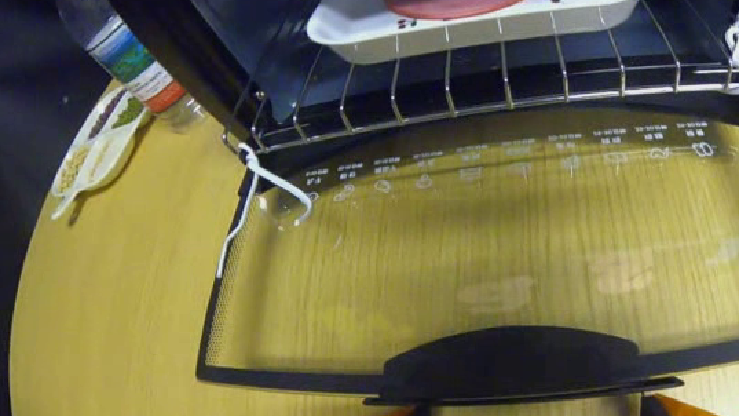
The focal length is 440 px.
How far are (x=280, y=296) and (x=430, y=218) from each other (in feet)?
0.283

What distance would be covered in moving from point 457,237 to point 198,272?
15.6 centimetres

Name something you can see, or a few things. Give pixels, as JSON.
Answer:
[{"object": "wire rack", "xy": [493, 80]}]

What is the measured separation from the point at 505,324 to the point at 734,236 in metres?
0.109

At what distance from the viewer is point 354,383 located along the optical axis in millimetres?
166

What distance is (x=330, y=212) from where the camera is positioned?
0.230m

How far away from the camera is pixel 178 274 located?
10.01 inches

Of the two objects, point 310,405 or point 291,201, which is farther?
point 291,201

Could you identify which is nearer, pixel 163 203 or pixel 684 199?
pixel 684 199

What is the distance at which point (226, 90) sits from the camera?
0.221 metres

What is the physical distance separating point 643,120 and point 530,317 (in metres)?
0.132

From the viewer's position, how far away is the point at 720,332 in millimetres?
121

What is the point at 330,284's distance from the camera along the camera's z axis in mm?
206

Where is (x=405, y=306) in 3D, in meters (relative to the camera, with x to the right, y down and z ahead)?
(0.014, 0.047, 0.184)

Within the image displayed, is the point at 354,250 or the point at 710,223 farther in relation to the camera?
the point at 354,250

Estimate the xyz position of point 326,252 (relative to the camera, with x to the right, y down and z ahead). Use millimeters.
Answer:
(-22, 24, 217)

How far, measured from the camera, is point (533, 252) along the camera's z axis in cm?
17.5

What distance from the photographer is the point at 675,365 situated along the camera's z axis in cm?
11.8
